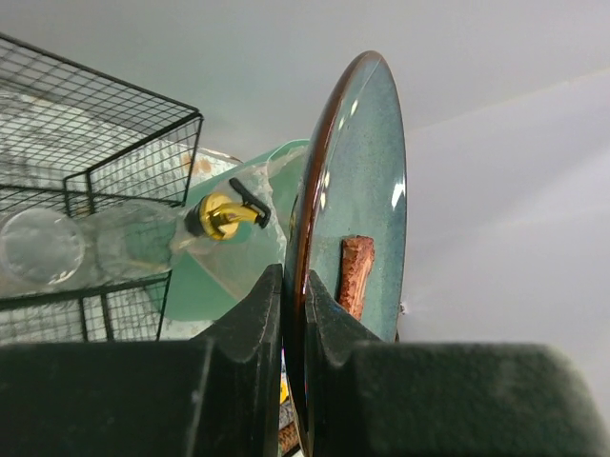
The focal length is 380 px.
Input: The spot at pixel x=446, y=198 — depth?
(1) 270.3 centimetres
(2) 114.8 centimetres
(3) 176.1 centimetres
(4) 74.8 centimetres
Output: 4
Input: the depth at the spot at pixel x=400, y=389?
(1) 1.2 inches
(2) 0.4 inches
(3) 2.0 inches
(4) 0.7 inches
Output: 1
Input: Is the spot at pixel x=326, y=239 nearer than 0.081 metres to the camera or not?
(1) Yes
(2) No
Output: 2
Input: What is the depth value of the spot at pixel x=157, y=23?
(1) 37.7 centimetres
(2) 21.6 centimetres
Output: 1
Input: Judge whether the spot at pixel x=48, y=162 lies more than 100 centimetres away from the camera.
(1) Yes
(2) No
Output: 2
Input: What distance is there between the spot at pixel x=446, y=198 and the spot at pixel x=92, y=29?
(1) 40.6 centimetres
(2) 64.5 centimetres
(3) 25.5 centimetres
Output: 2
